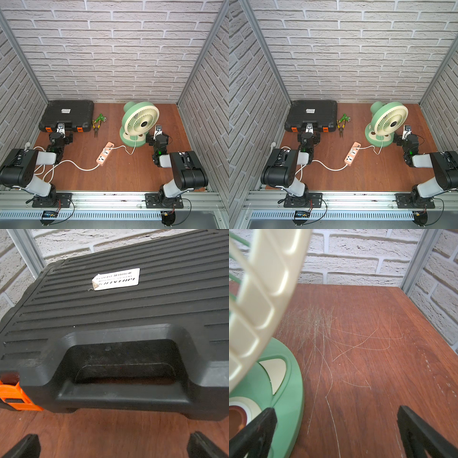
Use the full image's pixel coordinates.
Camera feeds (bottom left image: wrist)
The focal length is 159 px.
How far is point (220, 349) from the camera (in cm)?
11.6
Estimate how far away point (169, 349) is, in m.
0.144
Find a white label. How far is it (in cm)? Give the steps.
Position in the image: (116, 278)
Endpoints: (92, 283), (139, 276)
Apparent size = sqrt((139 - 92)**2 + (283 - 276)**2) = 48 px
Actual size ~ 6.4 cm
Distance = focal length * actual size / apparent size = 159 * 6.4 / 48 = 21.2 cm
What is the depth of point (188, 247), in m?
0.223
